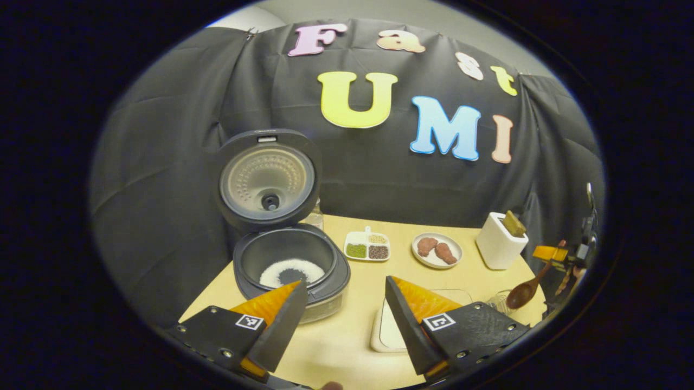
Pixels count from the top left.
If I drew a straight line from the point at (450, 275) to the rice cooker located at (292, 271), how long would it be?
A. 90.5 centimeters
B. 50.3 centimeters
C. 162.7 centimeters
B.

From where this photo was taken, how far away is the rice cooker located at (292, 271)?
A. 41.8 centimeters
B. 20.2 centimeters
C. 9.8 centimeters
A.

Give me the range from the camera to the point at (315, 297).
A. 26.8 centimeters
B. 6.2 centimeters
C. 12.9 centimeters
A.

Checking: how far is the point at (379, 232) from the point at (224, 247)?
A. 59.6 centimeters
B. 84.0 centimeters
B.

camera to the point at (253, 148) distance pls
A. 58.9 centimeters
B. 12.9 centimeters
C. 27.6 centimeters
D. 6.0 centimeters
C.

